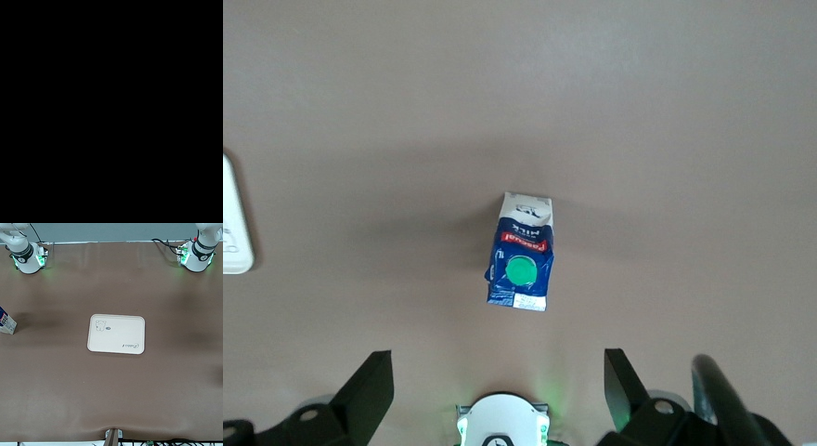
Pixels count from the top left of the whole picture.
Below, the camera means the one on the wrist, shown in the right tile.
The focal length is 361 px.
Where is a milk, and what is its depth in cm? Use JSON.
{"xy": [522, 251], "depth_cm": 40.9}
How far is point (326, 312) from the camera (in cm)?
65.5
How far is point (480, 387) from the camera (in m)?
0.711
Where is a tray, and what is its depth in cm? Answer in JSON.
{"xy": [232, 223], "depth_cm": 58.9}
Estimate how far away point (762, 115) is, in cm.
52.8
